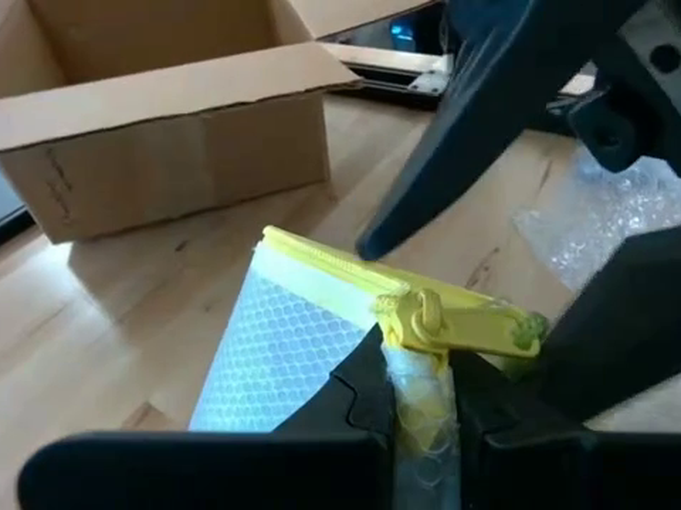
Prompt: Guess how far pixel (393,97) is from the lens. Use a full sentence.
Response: Along the camera's viewing axis, pixel (393,97) is 0.689 metres out.

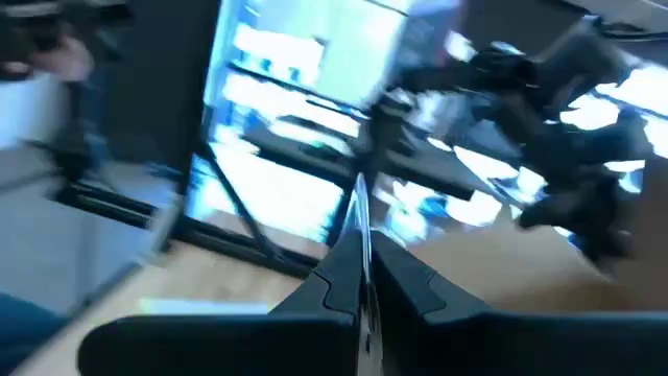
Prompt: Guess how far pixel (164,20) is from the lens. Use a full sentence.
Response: Along the camera's viewing axis, pixel (164,20) is 0.589 metres out.

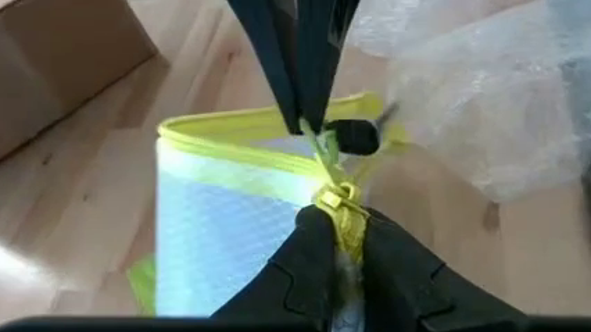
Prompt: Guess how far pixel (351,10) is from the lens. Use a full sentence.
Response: Along the camera's viewing axis, pixel (351,10) is 0.196 metres out.

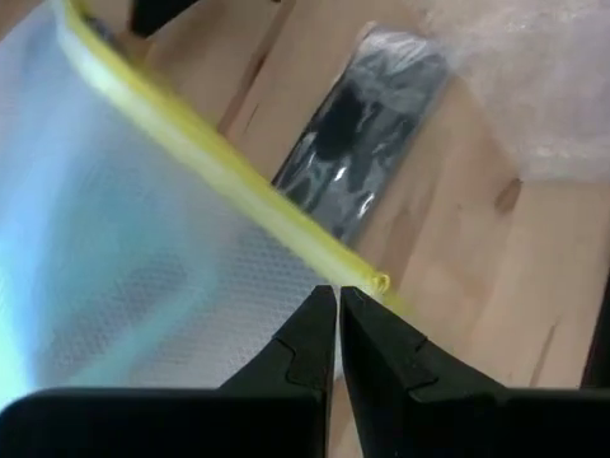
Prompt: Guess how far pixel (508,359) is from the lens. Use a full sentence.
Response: Along the camera's viewing axis, pixel (508,359) is 0.219 metres out.

